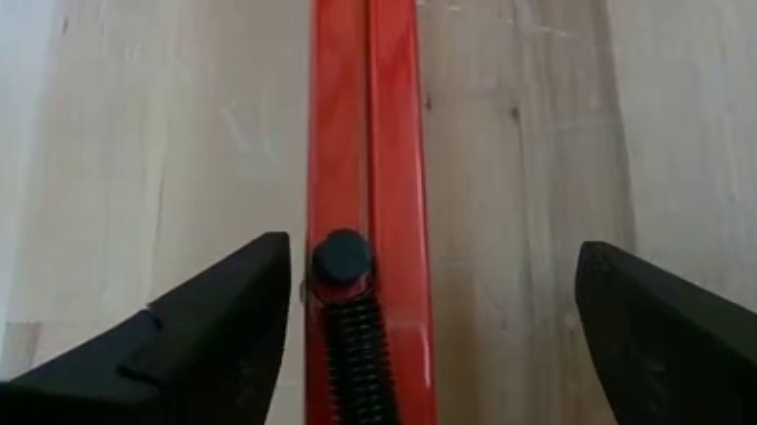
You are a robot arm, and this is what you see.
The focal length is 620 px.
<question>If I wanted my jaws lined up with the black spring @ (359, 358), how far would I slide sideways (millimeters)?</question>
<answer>13 millimetres to the left</answer>
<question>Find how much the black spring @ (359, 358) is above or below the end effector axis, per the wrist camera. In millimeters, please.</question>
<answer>5 millimetres down</answer>
